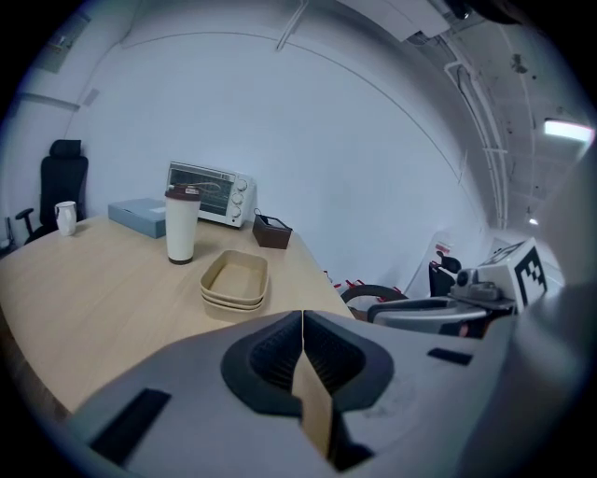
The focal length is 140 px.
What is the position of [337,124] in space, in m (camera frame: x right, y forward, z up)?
(0.262, 0.815, 0.816)

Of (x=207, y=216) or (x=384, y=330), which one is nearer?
(x=384, y=330)

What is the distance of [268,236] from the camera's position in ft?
1.879

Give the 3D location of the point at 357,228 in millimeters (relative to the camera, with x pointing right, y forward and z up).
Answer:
(479, 1120, 96)

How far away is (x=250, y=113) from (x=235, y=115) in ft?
0.311

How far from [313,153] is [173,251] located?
931 mm

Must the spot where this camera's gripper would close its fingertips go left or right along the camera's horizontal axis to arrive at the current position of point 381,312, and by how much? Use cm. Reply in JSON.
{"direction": "right", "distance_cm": 7.0}

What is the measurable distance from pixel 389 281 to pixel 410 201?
3.032ft

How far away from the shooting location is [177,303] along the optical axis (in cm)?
19.7

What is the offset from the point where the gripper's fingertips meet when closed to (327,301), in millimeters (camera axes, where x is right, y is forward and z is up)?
(70, 263, -119)

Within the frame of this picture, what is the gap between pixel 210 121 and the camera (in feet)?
2.096

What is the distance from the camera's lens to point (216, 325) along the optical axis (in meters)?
0.199

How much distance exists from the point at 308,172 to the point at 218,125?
0.661m

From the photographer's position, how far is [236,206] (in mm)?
612

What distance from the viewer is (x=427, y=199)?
1218mm

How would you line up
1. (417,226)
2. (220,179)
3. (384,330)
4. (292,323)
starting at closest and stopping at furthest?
(384,330)
(292,323)
(220,179)
(417,226)

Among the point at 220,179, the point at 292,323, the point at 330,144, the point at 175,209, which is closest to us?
the point at 292,323

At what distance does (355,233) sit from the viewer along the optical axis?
1.133 m

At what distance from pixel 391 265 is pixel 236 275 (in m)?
1.583

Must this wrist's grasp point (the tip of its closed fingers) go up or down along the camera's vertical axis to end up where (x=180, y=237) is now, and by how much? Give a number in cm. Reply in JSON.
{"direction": "up", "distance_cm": 5.9}

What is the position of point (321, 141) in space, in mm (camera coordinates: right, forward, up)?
(144, 837, 669)

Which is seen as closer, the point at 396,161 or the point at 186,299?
the point at 186,299

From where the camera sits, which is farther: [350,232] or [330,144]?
[350,232]

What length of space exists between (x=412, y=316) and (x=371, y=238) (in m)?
1.230

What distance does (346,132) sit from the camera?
0.846 metres

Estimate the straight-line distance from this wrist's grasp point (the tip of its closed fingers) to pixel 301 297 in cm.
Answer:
26.5

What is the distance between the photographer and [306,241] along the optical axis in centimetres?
105.1
